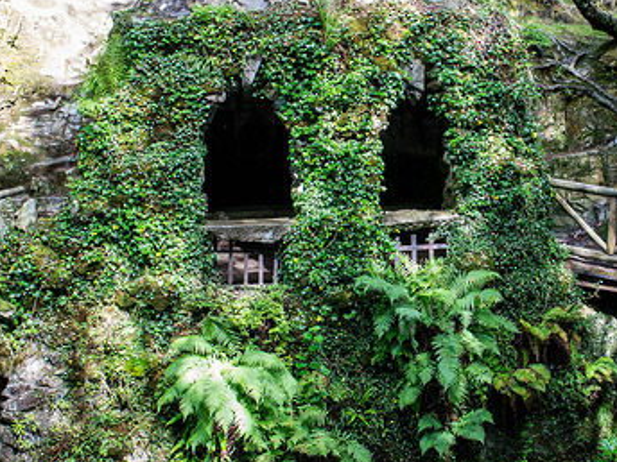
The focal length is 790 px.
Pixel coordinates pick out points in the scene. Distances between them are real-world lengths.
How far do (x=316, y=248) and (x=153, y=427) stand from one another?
8.71ft

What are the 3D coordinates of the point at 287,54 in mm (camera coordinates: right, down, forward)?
(-242, -2153, 9618)

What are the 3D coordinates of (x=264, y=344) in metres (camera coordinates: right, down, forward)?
(-0.49, 1.32, 9.33)

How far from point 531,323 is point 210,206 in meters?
6.15

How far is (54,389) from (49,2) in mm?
7348

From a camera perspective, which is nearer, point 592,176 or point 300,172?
point 300,172

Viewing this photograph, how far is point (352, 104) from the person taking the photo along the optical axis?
9478 mm

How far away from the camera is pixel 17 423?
906cm

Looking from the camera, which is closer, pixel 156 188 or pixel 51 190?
pixel 156 188

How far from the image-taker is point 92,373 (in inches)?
362

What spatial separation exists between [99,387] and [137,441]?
0.75 meters

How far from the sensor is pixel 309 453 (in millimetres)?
8484

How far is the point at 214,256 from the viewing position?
32.0 ft

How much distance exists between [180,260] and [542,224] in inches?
179

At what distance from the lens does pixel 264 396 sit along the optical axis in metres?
8.60

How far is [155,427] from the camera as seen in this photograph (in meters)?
8.94

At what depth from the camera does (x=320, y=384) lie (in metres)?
9.07

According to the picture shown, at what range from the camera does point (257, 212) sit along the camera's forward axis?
12976mm

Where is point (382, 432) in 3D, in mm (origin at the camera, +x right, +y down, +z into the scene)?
(855, 2295, 8978)

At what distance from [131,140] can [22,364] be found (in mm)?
2792
